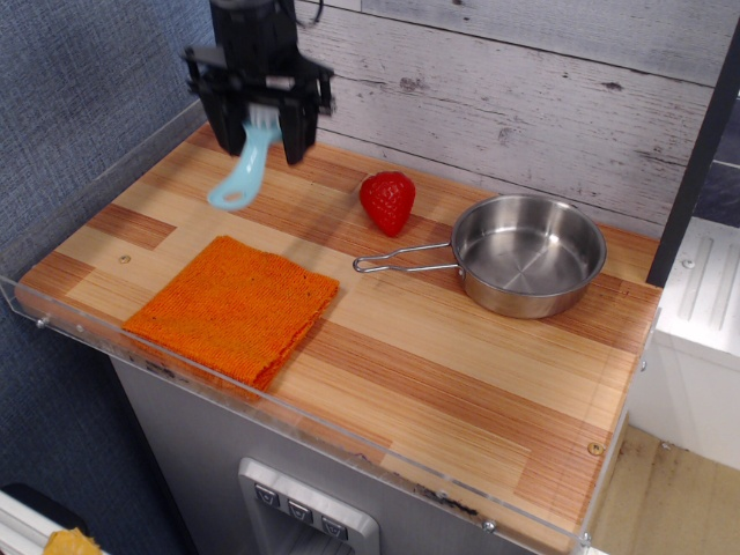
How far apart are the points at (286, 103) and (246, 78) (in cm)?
2.8
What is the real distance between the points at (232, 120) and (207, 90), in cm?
3.0
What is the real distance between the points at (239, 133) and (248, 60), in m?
0.070
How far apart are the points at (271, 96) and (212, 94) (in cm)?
3.8
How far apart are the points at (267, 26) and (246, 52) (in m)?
0.020
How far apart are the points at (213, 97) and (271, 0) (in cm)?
7.7
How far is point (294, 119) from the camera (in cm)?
43.1
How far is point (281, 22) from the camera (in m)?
0.423
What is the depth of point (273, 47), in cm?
42.1
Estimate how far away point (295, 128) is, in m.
0.436
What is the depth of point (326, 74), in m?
0.416
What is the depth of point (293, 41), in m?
0.443
